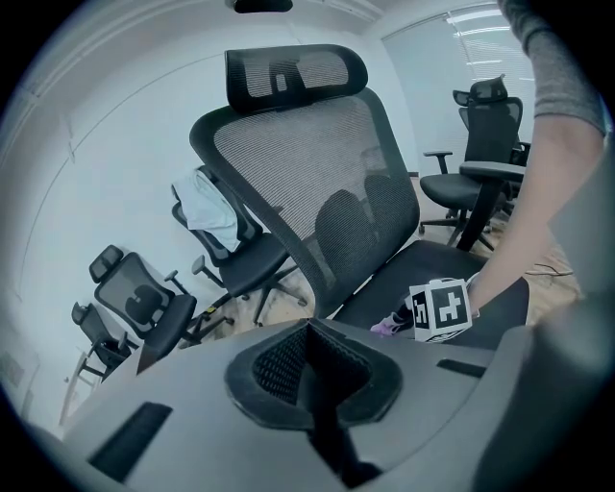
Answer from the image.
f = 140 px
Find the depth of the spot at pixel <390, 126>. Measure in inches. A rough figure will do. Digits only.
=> 13
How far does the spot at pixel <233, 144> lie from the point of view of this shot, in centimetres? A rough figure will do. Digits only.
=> 23
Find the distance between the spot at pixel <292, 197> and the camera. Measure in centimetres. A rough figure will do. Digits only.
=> 28
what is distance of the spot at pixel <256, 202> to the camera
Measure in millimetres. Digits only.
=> 248
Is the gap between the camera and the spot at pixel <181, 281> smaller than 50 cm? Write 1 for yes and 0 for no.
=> 0
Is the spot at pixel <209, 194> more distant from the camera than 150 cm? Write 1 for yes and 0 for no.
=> 0
